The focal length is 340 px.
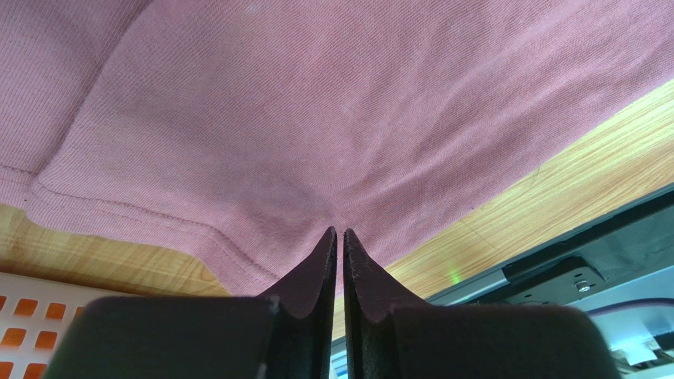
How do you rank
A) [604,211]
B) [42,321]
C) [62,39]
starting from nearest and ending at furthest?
[62,39]
[42,321]
[604,211]

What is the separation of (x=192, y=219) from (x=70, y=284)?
86 mm

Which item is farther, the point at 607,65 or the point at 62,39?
the point at 607,65

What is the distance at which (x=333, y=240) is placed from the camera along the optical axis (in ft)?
0.409

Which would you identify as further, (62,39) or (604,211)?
(604,211)

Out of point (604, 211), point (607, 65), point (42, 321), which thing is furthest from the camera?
point (604, 211)

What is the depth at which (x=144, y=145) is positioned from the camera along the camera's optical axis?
0.361 feet

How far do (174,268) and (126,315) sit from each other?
0.170 meters

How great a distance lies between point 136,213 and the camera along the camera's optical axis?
0.438 ft

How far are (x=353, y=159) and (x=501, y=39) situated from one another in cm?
6.3

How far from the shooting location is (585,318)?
0.032 meters

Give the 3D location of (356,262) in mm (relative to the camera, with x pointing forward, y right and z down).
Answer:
(102, 4, 21)

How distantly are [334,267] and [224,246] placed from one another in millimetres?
71

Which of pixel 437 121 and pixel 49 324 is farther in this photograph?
pixel 49 324

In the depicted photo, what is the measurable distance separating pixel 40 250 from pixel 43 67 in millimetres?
105

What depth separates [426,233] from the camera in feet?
0.531

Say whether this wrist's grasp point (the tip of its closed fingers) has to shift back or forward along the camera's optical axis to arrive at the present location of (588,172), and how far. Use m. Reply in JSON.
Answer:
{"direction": "forward", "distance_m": 0.023}

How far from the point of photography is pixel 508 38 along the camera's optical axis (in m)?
0.101

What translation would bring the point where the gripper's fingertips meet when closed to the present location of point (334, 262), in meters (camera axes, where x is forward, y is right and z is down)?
(-0.043, -0.002, 0.003)

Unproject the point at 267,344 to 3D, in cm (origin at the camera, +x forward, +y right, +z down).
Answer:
(3.2, -0.7, 1.4)

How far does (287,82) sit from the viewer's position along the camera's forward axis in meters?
0.103

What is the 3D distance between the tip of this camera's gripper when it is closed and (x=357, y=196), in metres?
0.019

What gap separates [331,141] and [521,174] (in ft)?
0.269

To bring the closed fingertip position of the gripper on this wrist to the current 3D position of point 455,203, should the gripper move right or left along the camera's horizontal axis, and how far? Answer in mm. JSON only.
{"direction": "right", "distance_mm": 51}

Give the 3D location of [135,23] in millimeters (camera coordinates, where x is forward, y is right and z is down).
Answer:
(82, -50, -41)

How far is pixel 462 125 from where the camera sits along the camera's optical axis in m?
0.127

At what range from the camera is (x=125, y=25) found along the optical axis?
0.084 metres
